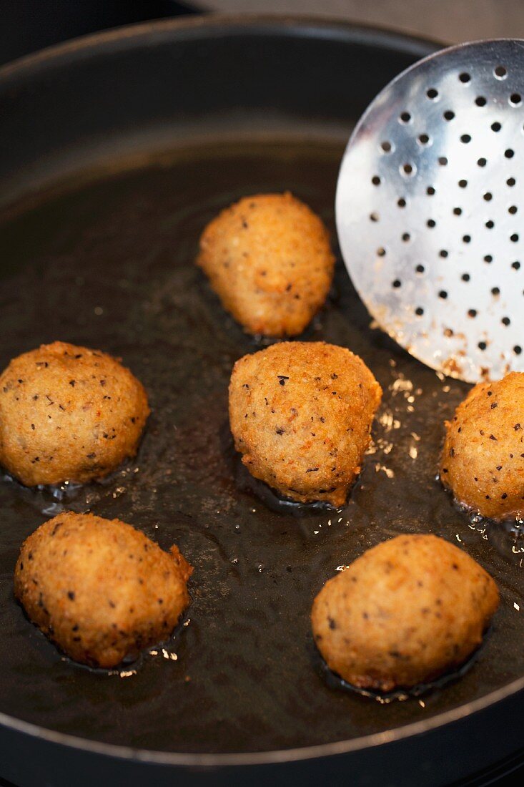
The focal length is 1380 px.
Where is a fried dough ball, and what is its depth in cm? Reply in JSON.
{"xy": [403, 612], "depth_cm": 36.6}
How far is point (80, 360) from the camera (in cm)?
43.5
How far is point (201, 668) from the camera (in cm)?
38.8
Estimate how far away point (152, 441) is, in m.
0.445
